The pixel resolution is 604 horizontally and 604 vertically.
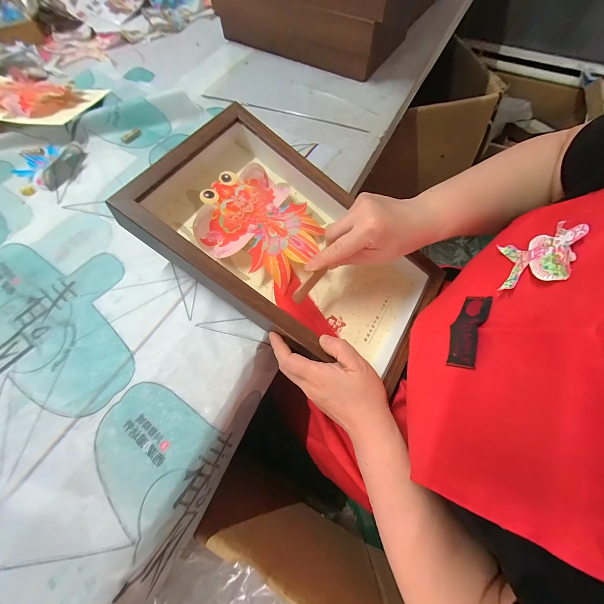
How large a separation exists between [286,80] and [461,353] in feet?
1.949

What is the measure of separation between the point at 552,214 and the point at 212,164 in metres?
0.355

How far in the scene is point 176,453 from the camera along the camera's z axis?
0.863ft

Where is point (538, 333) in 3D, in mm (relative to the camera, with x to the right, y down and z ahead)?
(152, 20, 171)

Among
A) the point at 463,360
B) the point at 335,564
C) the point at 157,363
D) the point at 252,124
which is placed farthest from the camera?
the point at 335,564

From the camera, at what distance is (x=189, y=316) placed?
1.039ft

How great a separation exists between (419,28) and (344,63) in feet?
1.006

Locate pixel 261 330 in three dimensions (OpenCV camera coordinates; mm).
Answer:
(-48, 33, 310)

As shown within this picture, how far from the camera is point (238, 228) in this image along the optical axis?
305mm

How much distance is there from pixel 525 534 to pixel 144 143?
652 millimetres

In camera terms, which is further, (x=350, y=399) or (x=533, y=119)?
(x=533, y=119)

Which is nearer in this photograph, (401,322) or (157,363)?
(157,363)

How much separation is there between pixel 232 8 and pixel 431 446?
0.827 meters

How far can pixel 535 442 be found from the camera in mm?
157

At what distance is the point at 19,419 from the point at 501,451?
43.6 centimetres

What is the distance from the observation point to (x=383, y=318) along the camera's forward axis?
0.356 meters

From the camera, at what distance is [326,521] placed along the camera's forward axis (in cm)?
47.6

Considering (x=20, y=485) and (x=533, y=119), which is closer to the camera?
(x=20, y=485)

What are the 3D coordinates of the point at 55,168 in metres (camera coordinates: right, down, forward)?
(-0.397, -0.214, 0.428)

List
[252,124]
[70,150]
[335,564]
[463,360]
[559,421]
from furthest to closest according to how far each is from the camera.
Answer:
[70,150], [335,564], [252,124], [463,360], [559,421]

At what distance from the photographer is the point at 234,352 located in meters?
0.298

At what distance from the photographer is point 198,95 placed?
1.672 feet

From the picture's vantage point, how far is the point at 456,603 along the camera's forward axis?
210 mm
